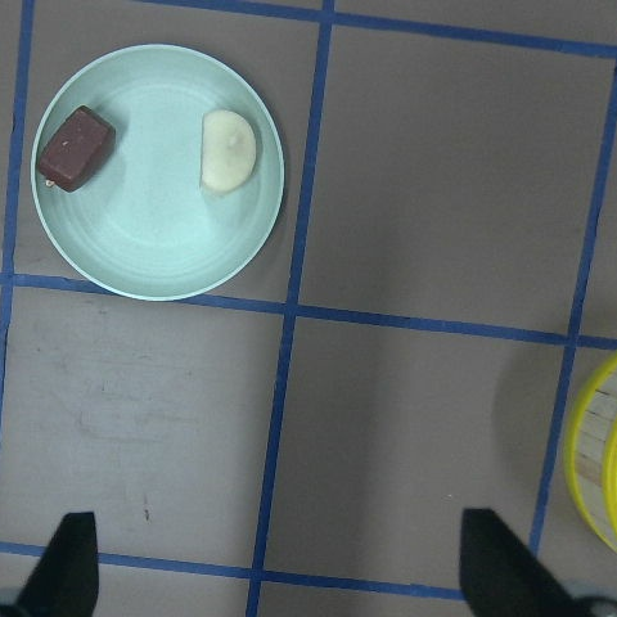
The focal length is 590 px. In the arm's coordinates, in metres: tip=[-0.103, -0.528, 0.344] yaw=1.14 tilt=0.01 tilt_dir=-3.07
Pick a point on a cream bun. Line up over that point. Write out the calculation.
Cream bun: pixel (229, 151)
Going straight down, the gripper lands at: (244, 336)
Error right in the image ~ -0.013 m
Error up in the image ~ 0.149 m
Image right, in the arm's axes = (cos(yaw), sin(yaw)) = (cos(1.14), sin(1.14)) = (0.418, 0.909)
Image up, in the arm's axes = (-sin(yaw), cos(yaw)) = (-0.909, 0.418)
Move = error right * image right + error up * image up = -0.013 * (0.418, 0.909) + 0.149 * (-0.909, 0.418) = (-0.141, 0.050) m
Goal = tip + move = (-0.103, -0.528) + (-0.141, 0.050) = (-0.244, -0.478) m
Distance to move = sqrt((-0.141)**2 + 0.050**2) = 0.150 m
Lined up to begin with (within 0.02 m)? 0.150 >= 0.02, so no
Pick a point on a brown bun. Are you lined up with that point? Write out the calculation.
Brown bun: pixel (73, 148)
Going straight down, the gripper lands at: (244, 336)
Error right in the image ~ -0.130 m
Error up in the image ~ 0.151 m
Image right, in the arm's axes = (cos(yaw), sin(yaw)) = (cos(1.14), sin(1.14)) = (0.418, 0.909)
Image up, in the arm's axes = (-sin(yaw), cos(yaw)) = (-0.909, 0.418)
Move = error right * image right + error up * image up = -0.130 * (0.418, 0.909) + 0.151 * (-0.909, 0.418) = (-0.192, -0.055) m
Goal = tip + move = (-0.103, -0.528) + (-0.192, -0.055) = (-0.295, -0.583) m
Distance to move = sqrt((-0.192)**2 + (-0.055)**2) = 0.200 m
Lined up (within 0.02 m)? 0.200 >= 0.02, so no
